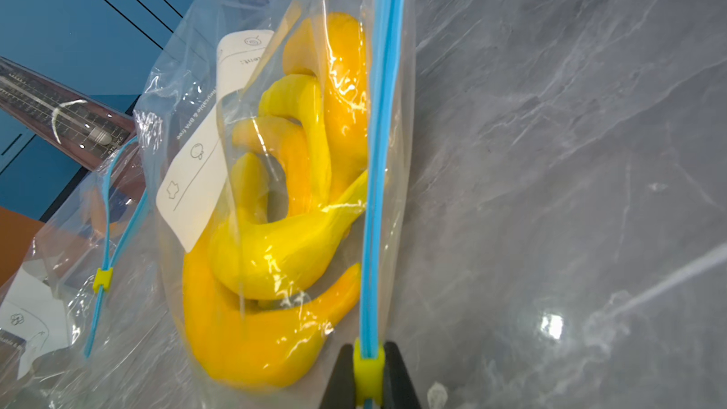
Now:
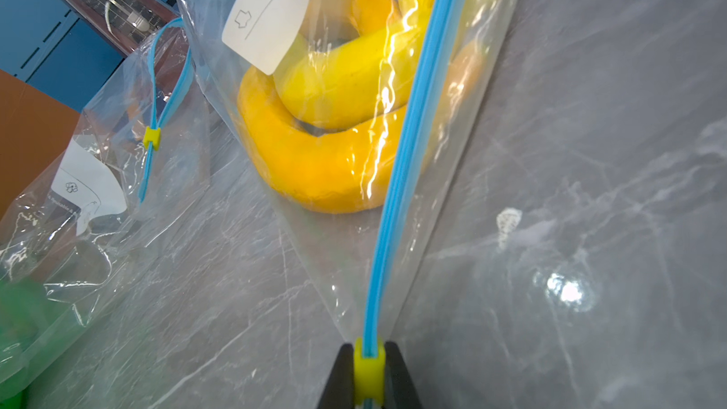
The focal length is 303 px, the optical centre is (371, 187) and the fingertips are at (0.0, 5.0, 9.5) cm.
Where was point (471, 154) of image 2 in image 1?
[403, 313]
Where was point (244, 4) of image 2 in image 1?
[174, 175]
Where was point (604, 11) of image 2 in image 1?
[506, 174]
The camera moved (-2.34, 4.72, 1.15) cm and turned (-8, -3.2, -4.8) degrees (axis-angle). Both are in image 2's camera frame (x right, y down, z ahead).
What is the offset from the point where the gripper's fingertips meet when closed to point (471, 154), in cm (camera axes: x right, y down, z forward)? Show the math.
Same point in image 1: (403, 313)
Lens distortion: small, but non-square pixels can throw off triangulation
Depth ≈ 12.7 cm
Right of the camera = (x - centre x) × depth / focal length = (471 - 371) × 12.7 / 303 = 4.2 cm
Down from the camera = (y - centre y) × depth / focal length = (154 - 187) × 12.7 / 303 = -1.4 cm
From the fingertips = (right, down, depth) - fingertips = (4.2, -1.4, 12.7) - (0.0, 5.0, 9.5) = (4.2, -6.4, 3.2) cm
Between the fingers? no
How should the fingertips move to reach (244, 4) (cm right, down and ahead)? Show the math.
Same point in image 1: (174, 175)
Lens distortion: small, but non-square pixels can throw off triangulation
Depth ≈ 16.5 cm
Right of the camera ≈ -6.9 cm
Down from the camera ≈ -9.3 cm
From the fingertips = (right, down, depth) - fingertips = (-6.9, -9.3, 16.5) - (0.0, 5.0, 9.5) = (-6.9, -14.3, 7.0) cm
Between the fingers? no
